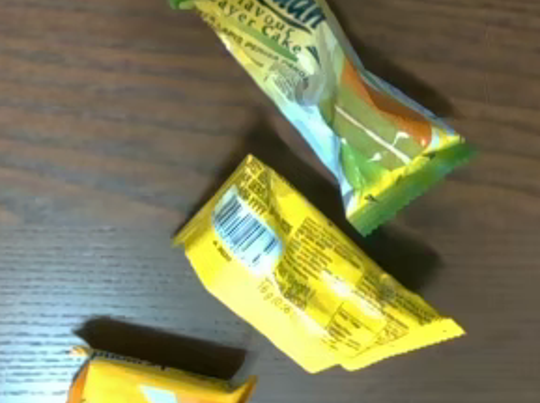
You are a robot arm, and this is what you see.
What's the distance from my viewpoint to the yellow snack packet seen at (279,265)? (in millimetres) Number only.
226
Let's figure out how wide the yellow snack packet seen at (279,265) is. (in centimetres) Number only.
4.8
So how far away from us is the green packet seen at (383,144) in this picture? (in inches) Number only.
8.7
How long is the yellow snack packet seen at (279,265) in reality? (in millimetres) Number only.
95
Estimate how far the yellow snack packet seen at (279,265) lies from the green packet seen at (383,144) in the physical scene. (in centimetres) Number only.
5.9
